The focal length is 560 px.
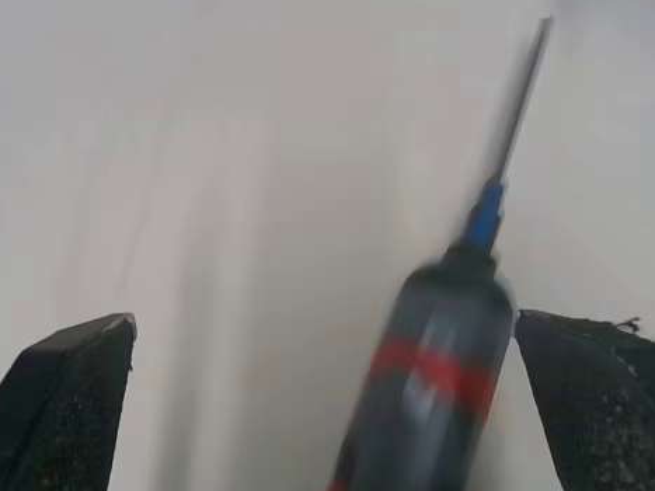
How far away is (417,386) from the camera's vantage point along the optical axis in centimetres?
13.7

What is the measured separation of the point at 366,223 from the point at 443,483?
9.6 centimetres

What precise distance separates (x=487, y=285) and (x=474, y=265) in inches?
0.67

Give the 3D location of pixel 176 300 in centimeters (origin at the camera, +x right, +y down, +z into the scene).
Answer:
(-5.6, 2.1, 19.9)

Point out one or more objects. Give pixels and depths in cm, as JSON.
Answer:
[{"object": "electric screwdriver", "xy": [414, 431], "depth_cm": 13.2}]

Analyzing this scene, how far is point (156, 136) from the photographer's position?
0.798 ft

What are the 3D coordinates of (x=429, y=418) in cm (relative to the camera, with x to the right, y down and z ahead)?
(2.4, 4.2, 13.2)

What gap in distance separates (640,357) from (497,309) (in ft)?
0.233

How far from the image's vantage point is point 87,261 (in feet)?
0.704

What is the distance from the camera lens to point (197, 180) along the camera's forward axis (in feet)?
0.741

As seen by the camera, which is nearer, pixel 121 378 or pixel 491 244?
pixel 121 378

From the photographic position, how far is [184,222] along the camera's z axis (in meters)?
0.216

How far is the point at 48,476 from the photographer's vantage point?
62 millimetres

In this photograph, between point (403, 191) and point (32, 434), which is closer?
point (32, 434)

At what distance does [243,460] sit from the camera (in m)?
0.165

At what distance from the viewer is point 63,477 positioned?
0.066 meters

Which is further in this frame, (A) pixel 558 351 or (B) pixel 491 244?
(B) pixel 491 244
